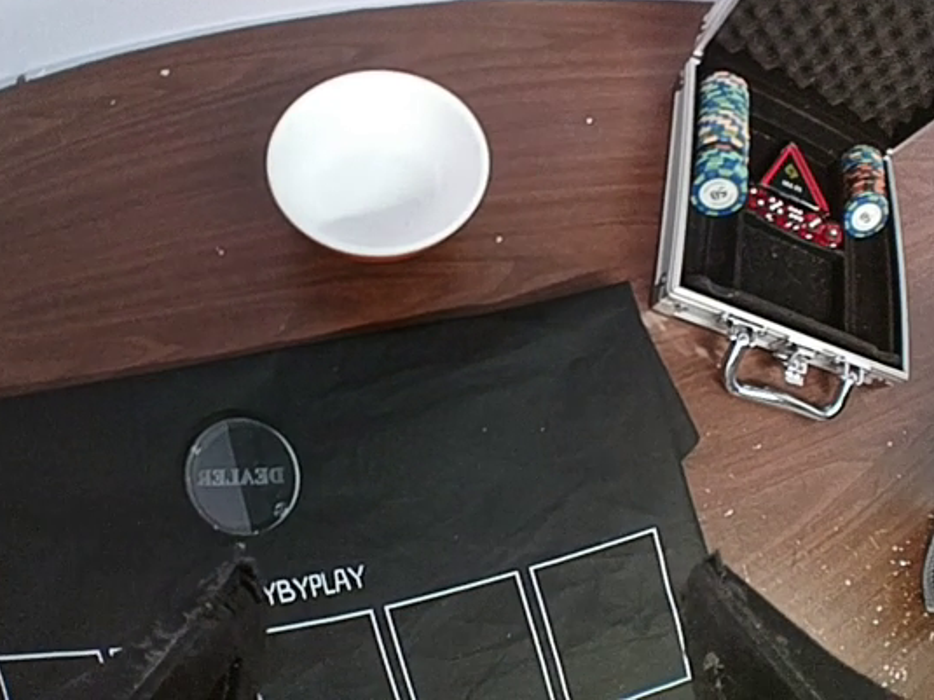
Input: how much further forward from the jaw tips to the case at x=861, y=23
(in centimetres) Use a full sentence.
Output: In the pointing direction, the distance still to close between the jaws and the case at x=861, y=23 is 32 centimetres.
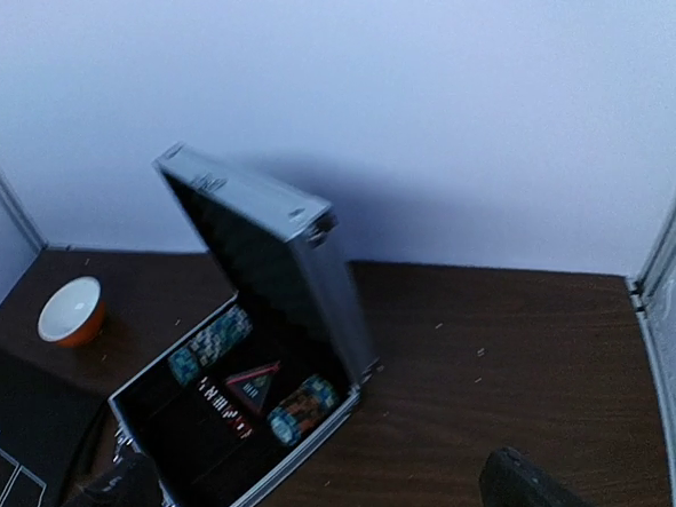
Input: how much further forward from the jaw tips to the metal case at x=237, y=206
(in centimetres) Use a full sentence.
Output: In the pointing direction, the distance still to close between the jaws and the metal case at x=237, y=206 is 18 centimetres.
